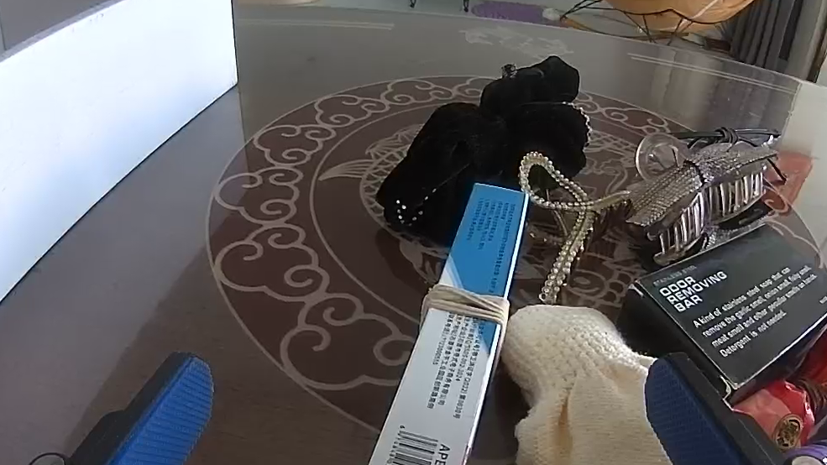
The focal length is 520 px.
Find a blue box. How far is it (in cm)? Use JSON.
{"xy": [439, 383], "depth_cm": 13.3}
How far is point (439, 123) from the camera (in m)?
0.239
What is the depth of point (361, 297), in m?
0.214
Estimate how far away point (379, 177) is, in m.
0.288
